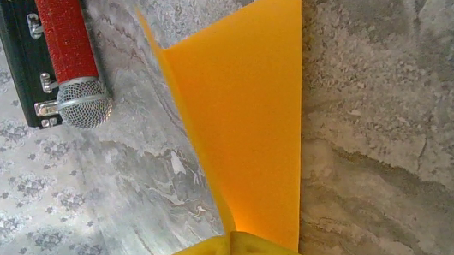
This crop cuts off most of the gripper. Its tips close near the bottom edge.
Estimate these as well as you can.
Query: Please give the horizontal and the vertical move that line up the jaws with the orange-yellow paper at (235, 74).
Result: 0.2 cm to the right; 3.3 cm up
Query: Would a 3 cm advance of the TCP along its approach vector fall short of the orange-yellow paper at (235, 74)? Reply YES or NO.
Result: YES
